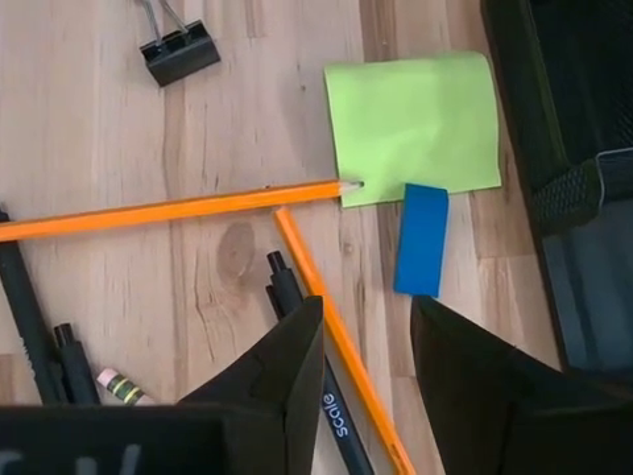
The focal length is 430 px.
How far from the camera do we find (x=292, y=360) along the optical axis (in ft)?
0.231

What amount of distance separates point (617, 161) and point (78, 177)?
0.745 feet

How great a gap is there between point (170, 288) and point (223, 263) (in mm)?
26

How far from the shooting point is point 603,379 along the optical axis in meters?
0.183

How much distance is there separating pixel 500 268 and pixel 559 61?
0.338 feet

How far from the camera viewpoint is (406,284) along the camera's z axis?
7.34 inches

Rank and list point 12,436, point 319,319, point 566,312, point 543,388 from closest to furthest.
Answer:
1. point 12,436
2. point 543,388
3. point 319,319
4. point 566,312

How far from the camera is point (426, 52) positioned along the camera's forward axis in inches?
8.31

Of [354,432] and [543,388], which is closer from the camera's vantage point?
[543,388]

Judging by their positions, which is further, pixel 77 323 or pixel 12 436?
pixel 77 323

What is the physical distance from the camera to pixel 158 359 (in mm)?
189

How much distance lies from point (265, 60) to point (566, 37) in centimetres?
14.5

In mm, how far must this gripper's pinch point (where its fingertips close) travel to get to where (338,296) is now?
84

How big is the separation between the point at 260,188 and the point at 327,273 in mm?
51

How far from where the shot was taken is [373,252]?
19.5cm

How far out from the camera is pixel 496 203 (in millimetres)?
198

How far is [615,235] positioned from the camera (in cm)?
19.3

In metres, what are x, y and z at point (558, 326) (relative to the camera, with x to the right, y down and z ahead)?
(0.108, 0.040, 0.187)

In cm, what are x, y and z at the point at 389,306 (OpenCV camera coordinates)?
(3.3, 3.1, 19.1)

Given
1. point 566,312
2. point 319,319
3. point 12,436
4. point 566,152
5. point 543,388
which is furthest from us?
point 566,312

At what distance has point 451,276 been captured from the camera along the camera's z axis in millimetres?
193

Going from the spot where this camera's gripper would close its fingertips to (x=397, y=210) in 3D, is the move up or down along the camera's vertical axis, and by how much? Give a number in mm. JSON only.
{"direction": "up", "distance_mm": 32}

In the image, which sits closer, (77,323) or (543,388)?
(543,388)

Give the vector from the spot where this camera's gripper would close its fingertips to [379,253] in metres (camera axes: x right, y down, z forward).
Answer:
(0.014, -0.012, 0.086)

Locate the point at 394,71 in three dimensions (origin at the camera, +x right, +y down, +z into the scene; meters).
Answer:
(0.035, -0.074, 0.190)

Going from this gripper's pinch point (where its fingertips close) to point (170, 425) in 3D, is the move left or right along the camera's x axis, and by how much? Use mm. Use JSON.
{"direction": "left", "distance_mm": 27}

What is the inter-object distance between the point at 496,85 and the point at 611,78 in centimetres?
4.9
